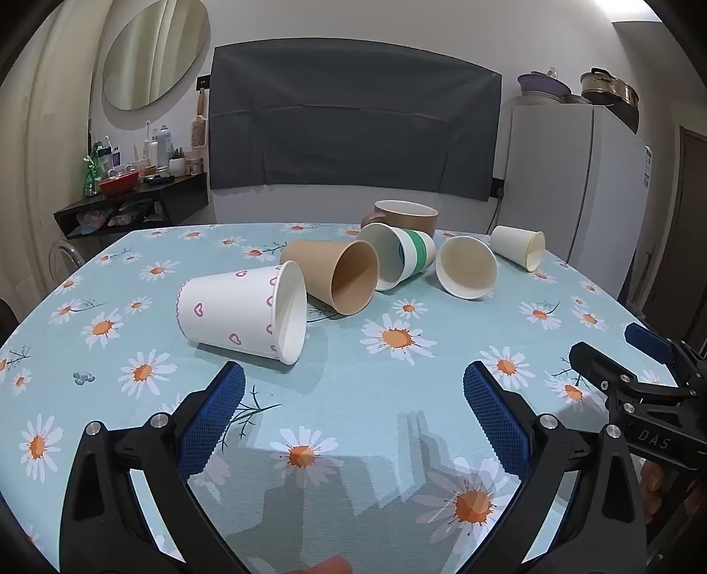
### whats closer to the camera the daisy tablecloth near column 354, row 353 or the point at column 248, row 163
Format: JSON
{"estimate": "daisy tablecloth near column 354, row 353"}

### If you measured straight from the point at column 451, row 439 to the point at column 394, row 345 with a ruler, what would you get in centimeters? Format: JSON
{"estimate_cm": 9.7}

### brown ceramic mug visible? Format: JSON
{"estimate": true}

